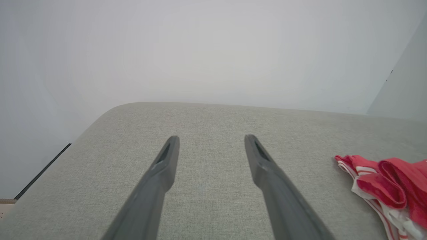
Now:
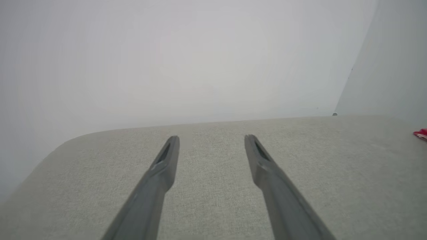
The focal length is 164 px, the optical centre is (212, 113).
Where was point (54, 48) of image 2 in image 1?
[112, 23]
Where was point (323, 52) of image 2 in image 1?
[363, 51]
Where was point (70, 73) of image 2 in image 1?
[122, 48]
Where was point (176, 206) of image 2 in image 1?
[218, 163]
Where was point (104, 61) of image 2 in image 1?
[153, 40]
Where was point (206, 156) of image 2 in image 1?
[242, 130]
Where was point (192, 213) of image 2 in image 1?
[232, 169]
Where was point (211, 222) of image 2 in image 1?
[248, 178]
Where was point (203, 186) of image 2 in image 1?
[240, 151]
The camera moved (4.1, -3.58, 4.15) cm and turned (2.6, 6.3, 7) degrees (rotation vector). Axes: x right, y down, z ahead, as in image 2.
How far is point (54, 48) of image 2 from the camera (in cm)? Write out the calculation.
Same point in image 1: (112, 23)
Lens distortion: too large to triangulate
Depth ≈ 44.3 cm
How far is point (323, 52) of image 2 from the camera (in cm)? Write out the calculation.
Same point in image 1: (363, 51)
Lens distortion: too large to triangulate
Depth ≈ 61.4 cm
